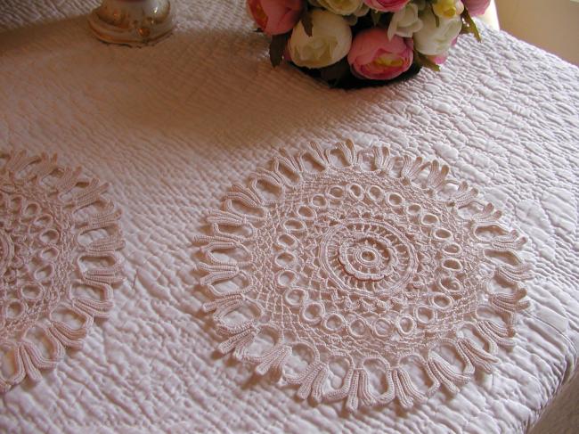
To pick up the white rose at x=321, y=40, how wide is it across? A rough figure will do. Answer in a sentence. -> It measures about 60 millimeters.
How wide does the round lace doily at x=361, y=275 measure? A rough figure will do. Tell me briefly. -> roughly 261 millimeters
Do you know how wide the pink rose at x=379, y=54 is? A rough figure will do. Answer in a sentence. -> I'd say 60 millimeters.
